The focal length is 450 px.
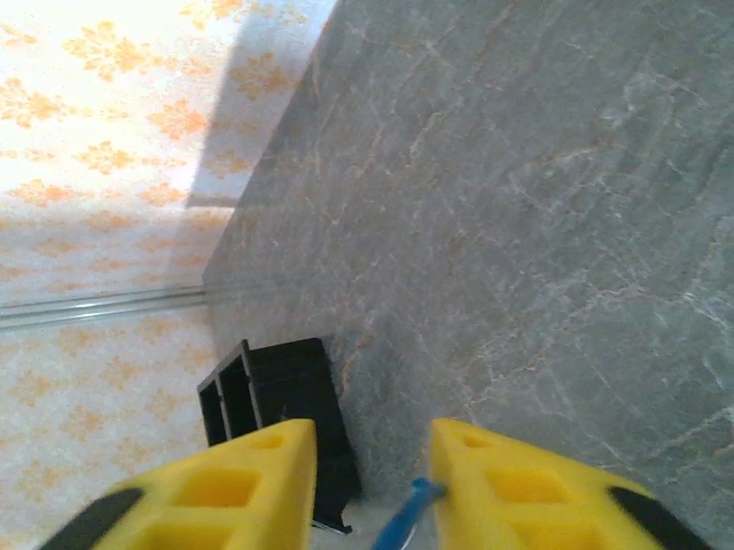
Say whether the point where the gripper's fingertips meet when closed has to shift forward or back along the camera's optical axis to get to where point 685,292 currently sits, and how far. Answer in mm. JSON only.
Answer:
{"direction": "forward", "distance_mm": 78}

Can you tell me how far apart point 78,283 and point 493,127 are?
0.727m

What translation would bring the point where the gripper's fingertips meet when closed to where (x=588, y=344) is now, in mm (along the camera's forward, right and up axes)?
(114, 101, 1)

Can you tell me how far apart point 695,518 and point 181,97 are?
465mm

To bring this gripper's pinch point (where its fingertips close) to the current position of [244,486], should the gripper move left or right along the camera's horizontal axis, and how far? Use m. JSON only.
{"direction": "left", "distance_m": 0.021}

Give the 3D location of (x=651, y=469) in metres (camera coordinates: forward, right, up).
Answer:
(0.189, 0.119, -0.084)

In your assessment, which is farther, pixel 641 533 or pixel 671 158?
pixel 671 158

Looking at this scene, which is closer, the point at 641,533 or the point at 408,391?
the point at 641,533

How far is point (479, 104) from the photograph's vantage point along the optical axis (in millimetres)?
247

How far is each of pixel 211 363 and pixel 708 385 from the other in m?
0.833

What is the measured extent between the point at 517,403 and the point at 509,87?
6.64 inches

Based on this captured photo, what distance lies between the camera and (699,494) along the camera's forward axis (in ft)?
0.574

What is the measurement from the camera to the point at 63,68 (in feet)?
1.149

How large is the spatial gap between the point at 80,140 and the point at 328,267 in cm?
27.1

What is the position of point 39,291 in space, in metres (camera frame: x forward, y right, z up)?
(0.704, -0.527, -0.032)

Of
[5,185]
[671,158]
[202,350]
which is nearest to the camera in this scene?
[671,158]

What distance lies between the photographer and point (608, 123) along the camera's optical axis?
190 millimetres

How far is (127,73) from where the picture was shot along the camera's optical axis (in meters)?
0.371

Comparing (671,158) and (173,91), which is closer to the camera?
(671,158)

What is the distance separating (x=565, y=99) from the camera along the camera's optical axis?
0.204 metres

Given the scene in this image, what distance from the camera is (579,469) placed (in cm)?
7.0

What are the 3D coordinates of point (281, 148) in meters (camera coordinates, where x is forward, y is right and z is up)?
(0.477, -0.096, 0.131)

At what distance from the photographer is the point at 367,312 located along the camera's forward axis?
1.201ft

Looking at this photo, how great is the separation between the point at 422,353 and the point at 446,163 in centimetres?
12.9

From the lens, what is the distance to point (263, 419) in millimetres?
376

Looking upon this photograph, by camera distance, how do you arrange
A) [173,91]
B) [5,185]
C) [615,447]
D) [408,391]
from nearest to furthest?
1. [615,447]
2. [408,391]
3. [173,91]
4. [5,185]

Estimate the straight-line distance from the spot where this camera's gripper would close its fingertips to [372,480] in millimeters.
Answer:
327
